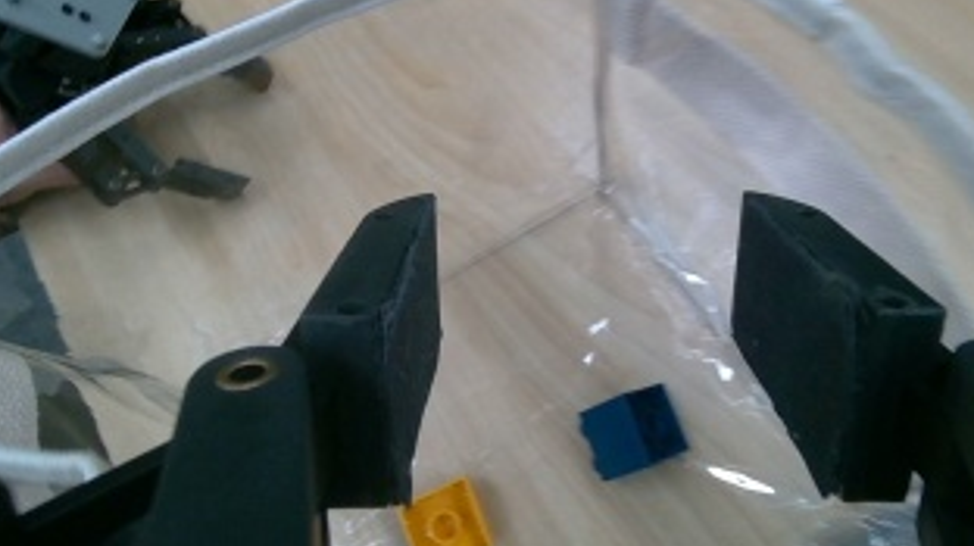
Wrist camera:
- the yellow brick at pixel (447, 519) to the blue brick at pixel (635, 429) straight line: 9 centimeters
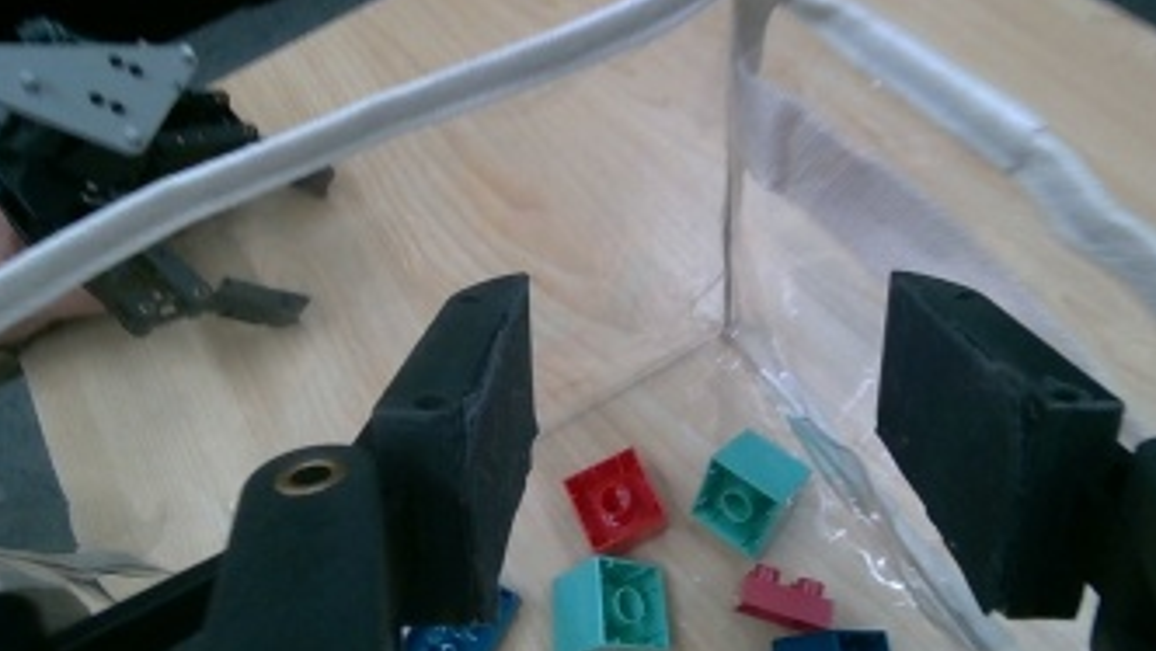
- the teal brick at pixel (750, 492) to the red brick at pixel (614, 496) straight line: 5 centimeters
